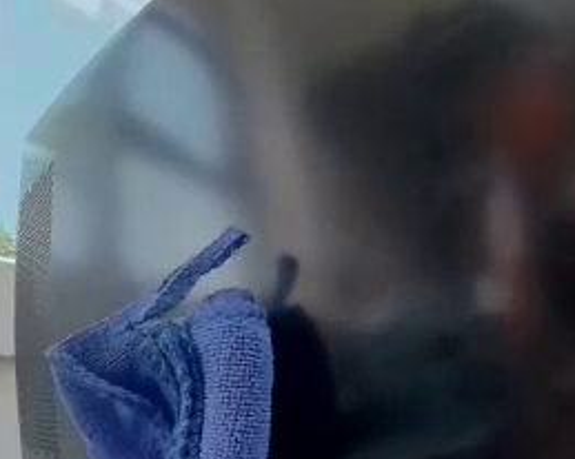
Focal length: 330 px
### How far off is the blue cloth at (189, 382) from pixel (449, 116)? Report lengths in meters. Round it. Tell me briefly.
Straight line: 0.10 metres.

### how far away is the blue cloth at (189, 382) from the camera in this shot
Report lengths in meters. Round it. Tell me briefly.
About 0.08 metres from the camera.

### From this vantage point, how far off is pixel (449, 116)? Report lengths in meters. Round it. Tell me briefly.
Estimated at 0.09 metres.

### Which is at a greater distance from the camera, pixel (38, 347) or pixel (267, 60)? Tell me briefly.
Looks like pixel (38, 347).

### What depth would a depth sensor at the camera report for pixel (134, 120)? Report lengths in meters. Round it. Tell me briefly.
About 0.16 metres from the camera.

### Quick one: pixel (334, 227) nearer the lens than pixel (354, 437)?
no

### How far off is pixel (489, 260) from whoever took this picture? Report lengths in meters. Round it. Tell me briefly.
Roughly 0.08 metres from the viewpoint.

